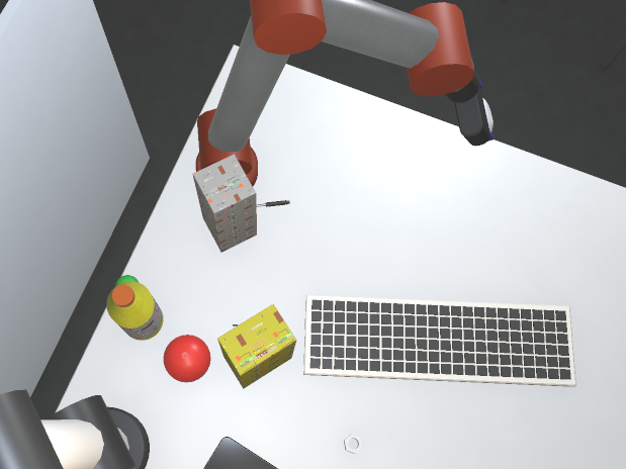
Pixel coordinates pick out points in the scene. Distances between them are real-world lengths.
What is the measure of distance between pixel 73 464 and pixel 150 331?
0.32 meters

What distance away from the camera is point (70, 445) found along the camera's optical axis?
0.82m

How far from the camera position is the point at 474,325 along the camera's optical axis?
120.5cm

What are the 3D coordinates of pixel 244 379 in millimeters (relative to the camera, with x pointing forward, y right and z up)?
(1057, -100, -211)

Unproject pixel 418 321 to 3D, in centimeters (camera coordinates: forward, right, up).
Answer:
(119.7, 17.0, -14.2)

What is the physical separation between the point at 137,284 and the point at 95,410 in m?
0.20

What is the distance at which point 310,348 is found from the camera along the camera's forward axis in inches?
46.14

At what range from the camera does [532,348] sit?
1.20 m

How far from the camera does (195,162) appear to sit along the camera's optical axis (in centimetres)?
124.1

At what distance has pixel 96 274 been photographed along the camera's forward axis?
202.1cm

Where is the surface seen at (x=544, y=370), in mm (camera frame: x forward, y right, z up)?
(1187, 368, -217)

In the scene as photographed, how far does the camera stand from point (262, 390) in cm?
116.3

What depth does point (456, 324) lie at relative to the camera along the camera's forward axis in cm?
120.0

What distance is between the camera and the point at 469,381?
3.869 ft

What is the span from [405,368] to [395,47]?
1.728ft
